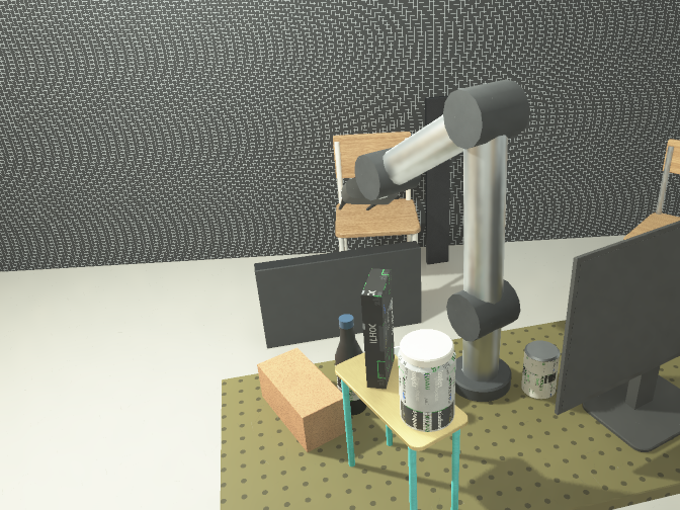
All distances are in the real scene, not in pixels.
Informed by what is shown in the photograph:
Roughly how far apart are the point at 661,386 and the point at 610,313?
386mm

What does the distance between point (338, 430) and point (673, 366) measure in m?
0.789

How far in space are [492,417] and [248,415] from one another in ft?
1.725

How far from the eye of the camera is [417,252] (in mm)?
2885

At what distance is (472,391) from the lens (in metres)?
1.278

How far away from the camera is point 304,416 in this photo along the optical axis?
1165 mm

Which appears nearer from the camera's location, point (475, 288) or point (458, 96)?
point (458, 96)

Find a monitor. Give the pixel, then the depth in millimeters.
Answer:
(656, 317), 1091 millimeters

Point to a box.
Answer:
(303,398)

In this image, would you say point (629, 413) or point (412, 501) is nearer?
point (412, 501)

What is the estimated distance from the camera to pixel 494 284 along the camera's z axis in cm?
118.5

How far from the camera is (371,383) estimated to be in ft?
3.311

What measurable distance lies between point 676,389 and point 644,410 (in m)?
0.113

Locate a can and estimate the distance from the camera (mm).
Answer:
(540, 369), 1238 mm

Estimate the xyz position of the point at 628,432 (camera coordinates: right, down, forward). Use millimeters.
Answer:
(578, 356, 1159)

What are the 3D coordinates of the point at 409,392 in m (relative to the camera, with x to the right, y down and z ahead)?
(0.103, 0.204, 0.884)

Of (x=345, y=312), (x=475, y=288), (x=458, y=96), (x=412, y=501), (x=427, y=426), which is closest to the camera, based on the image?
(x=427, y=426)

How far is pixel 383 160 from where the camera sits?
131.3cm

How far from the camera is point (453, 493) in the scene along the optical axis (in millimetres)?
1021

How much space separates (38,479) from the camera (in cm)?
236.9
